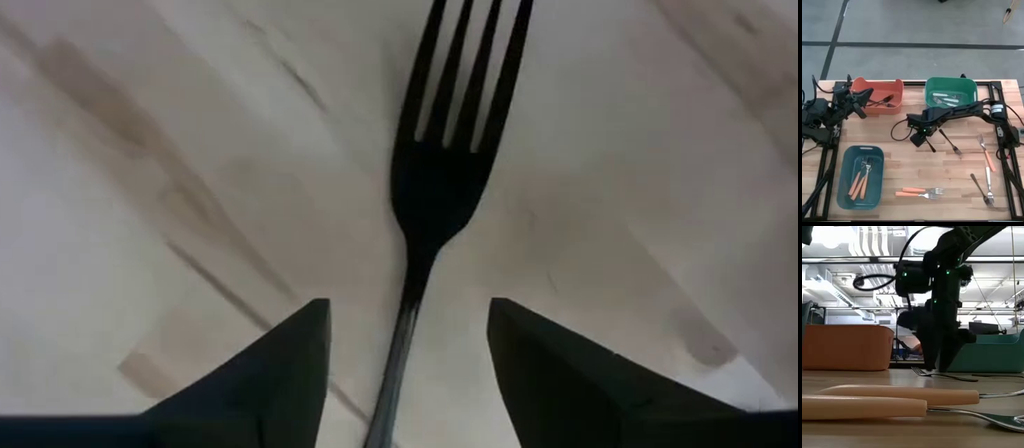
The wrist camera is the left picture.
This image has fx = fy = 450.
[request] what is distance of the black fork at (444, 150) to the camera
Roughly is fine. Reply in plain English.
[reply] 4 in from the camera.
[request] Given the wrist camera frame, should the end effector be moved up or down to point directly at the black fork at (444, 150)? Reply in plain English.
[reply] Direction: up.
